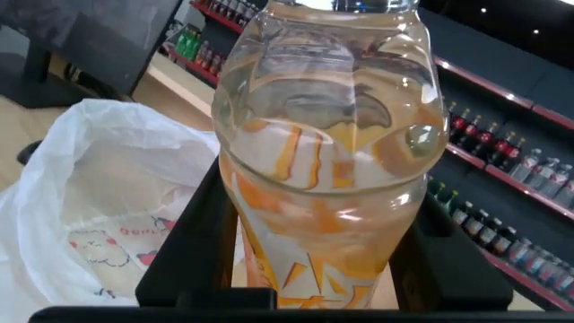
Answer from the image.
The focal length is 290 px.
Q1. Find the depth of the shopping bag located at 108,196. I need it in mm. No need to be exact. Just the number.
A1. 466

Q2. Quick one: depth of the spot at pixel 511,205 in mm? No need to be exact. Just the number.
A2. 1715

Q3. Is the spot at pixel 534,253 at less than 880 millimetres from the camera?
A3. No.

